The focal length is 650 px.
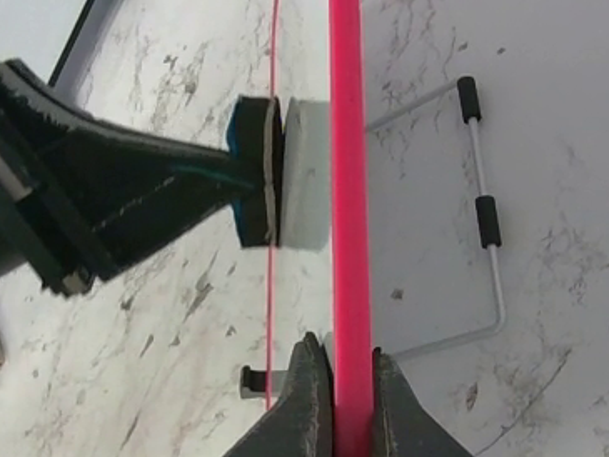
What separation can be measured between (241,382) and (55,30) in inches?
20.37

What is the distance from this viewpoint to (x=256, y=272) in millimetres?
451

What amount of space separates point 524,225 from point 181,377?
0.274m

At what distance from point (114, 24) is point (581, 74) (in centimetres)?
55.8

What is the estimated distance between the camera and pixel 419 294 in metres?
0.351

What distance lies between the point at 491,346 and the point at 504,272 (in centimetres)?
3.8

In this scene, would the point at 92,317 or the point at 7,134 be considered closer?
the point at 7,134

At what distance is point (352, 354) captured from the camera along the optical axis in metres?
0.106

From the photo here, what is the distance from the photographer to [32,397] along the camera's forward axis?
0.617 metres

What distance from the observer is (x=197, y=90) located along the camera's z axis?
578 millimetres

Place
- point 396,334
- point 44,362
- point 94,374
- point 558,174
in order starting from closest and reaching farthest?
point 558,174, point 396,334, point 94,374, point 44,362

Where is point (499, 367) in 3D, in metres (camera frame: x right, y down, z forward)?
(0.094, 0.067, 0.304)

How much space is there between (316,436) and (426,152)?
0.997 ft

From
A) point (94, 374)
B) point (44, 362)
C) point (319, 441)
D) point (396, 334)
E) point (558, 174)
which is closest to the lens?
point (319, 441)

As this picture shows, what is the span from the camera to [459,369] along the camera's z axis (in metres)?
0.319

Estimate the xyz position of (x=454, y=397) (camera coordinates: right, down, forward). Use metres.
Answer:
(0.075, 0.085, 0.316)

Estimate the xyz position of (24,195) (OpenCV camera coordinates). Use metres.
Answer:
(-0.115, -0.013, 0.281)

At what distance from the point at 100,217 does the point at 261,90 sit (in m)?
0.243

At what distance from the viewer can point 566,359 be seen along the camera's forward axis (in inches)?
11.13

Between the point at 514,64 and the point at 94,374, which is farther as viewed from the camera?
the point at 94,374

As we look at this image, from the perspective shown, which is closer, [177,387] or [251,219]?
[251,219]

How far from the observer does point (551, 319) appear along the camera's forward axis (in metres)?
0.293

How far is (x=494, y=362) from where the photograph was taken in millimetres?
307
